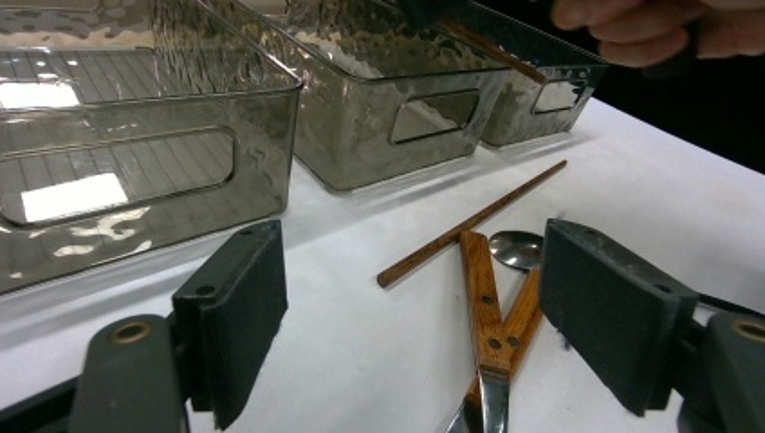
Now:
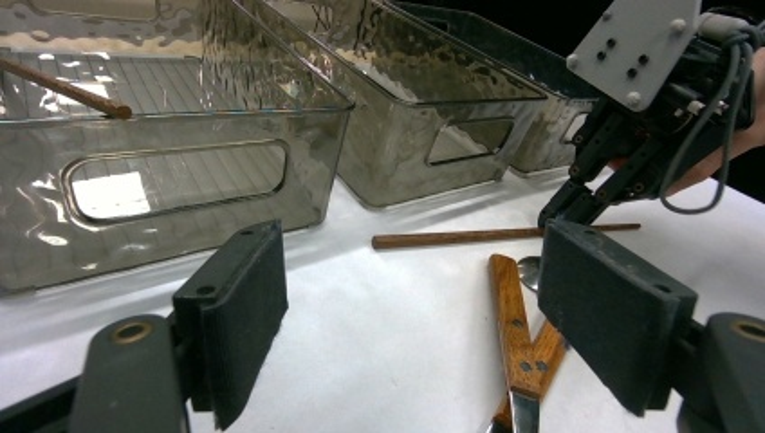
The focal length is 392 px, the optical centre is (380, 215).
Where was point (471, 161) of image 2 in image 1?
[439, 138]
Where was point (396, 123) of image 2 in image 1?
[352, 101]
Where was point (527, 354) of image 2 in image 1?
[497, 330]
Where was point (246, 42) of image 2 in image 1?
[194, 27]
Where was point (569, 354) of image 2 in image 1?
[542, 328]
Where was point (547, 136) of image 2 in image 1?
[516, 107]
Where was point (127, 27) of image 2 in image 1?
[68, 19]
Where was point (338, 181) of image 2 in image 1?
[301, 166]
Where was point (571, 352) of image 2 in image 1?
[544, 325]
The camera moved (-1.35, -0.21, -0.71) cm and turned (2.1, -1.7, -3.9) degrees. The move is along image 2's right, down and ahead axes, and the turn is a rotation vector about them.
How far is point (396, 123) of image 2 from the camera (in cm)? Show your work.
Same point in image 1: (352, 101)
Lens distortion: small
Corrected for the turn = (352, 101) rotated by (-2.1, 1.7, 3.9) degrees = (371, 115)
Disparity in x = 371 - 396 = -25 px
Pixels from centre = 371 - 380 = -9 px
Depth = (focal length * move right - pixels from centre * move ahead) / disparity = (392 * (-1.35) - (-9) * (-0.71)) / (-25) = (-529.2 - 6.39) / (-25) = -535.59 / (-25) = 21.4 cm
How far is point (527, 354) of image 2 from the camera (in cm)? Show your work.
Same point in image 1: (497, 330)
Lens distortion: small
Corrected for the turn = (497, 330) rotated by (-2.1, 1.7, 3.9) degrees = (502, 355)
Disparity in x = 502 - 527 = -25 px
Pixels from centre = 502 - 380 = 122 px
Depth = (focal length * move right - pixels from centre * move ahead) / disparity = (392 * (-1.35) - 122 * (-0.71)) / (-25) = (-529.2 - (-86.62)) / (-25) = -442.58 / (-25) = 17.7 cm
